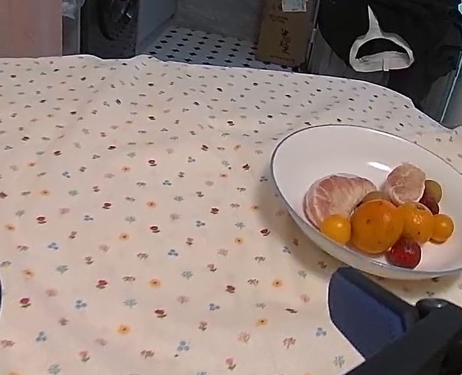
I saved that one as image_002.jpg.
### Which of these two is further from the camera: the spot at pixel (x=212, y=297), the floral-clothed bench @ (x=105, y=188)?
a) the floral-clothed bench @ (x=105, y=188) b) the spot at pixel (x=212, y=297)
a) the floral-clothed bench @ (x=105, y=188)

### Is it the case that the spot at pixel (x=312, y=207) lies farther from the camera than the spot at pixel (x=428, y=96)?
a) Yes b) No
b) No

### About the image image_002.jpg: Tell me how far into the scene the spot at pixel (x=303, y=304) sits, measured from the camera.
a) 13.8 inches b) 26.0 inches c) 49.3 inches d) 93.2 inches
a) 13.8 inches

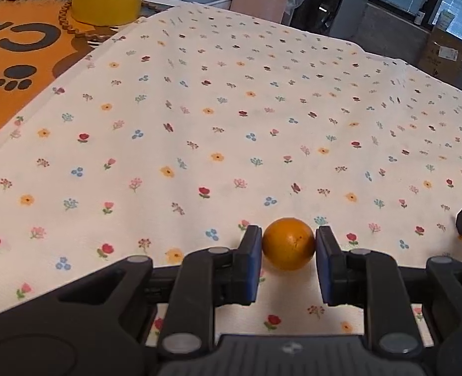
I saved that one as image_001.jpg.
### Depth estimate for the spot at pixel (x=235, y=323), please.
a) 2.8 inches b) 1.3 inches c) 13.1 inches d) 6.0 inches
d) 6.0 inches

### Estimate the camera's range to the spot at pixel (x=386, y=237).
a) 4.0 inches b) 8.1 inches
b) 8.1 inches

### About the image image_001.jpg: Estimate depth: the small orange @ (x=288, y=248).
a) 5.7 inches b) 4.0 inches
a) 5.7 inches

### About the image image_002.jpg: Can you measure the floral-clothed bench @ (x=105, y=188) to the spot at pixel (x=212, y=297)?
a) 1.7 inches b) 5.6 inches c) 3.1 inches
b) 5.6 inches

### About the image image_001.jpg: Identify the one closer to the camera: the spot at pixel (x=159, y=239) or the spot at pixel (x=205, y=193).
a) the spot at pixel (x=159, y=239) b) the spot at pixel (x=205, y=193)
a) the spot at pixel (x=159, y=239)

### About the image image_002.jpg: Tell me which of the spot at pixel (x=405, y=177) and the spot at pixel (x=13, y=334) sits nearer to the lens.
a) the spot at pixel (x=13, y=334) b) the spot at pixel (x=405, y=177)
a) the spot at pixel (x=13, y=334)

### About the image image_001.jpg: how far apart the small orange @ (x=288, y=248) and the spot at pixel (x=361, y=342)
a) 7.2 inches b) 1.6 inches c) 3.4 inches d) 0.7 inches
c) 3.4 inches

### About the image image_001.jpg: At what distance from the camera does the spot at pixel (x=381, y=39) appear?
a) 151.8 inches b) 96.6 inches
b) 96.6 inches

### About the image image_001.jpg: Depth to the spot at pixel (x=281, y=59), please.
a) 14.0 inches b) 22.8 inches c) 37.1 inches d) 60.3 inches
a) 14.0 inches

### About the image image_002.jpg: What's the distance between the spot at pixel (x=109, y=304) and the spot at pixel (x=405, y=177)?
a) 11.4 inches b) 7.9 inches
a) 11.4 inches

